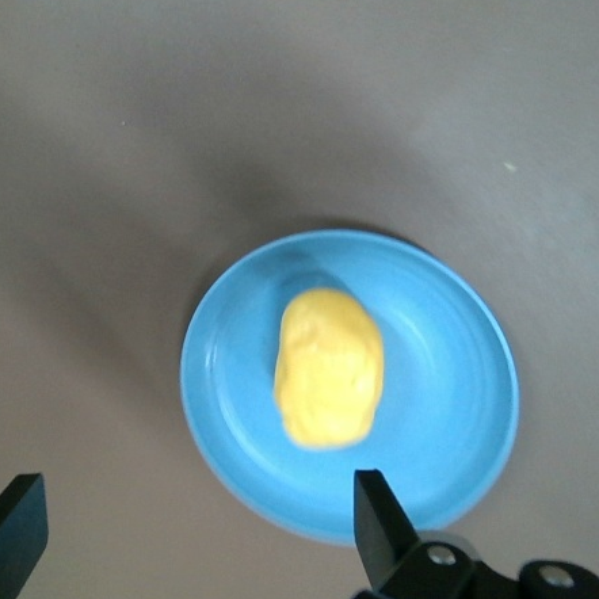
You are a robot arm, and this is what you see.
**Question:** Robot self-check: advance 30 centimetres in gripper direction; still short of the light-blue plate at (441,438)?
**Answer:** nope

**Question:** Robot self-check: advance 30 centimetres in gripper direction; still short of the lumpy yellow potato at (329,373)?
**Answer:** nope

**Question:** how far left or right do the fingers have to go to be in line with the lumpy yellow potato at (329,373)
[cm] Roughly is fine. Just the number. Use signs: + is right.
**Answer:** 6

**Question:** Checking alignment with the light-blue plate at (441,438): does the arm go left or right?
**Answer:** right

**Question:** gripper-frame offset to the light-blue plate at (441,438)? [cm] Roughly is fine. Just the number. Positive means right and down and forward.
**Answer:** [13, 4, 13]

